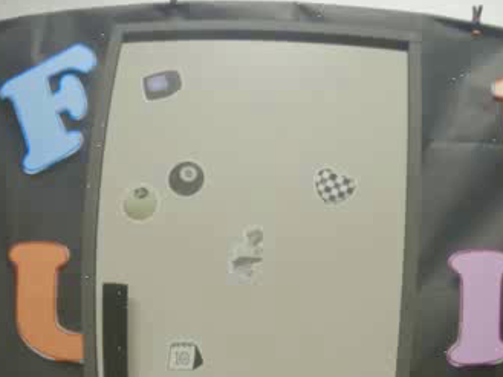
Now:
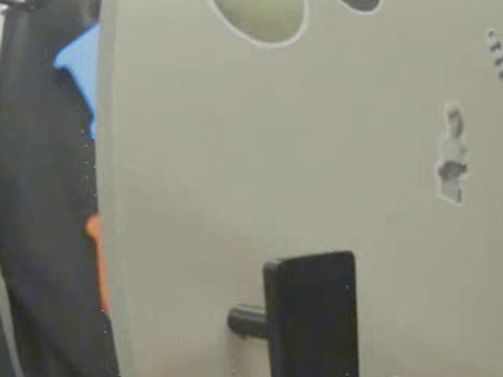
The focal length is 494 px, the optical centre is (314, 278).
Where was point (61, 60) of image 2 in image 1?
[7, 90]
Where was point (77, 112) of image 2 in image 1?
[12, 143]
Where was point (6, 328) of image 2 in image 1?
out of view
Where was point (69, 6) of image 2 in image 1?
[22, 38]
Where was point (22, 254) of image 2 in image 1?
out of view
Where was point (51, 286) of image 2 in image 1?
out of view
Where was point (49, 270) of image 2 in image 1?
out of view
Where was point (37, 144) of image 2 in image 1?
out of view
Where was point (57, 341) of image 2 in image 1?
out of view
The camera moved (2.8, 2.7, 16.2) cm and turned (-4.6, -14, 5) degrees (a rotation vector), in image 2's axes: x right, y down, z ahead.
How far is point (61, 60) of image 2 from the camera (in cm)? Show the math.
Match in image 1: (7, 90)
Lens distortion: too large to triangulate
Depth by eye ≈ 97.9 cm
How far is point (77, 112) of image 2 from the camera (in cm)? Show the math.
Match in image 1: (12, 143)
Lens distortion: too large to triangulate
Depth by eye ≈ 98.0 cm
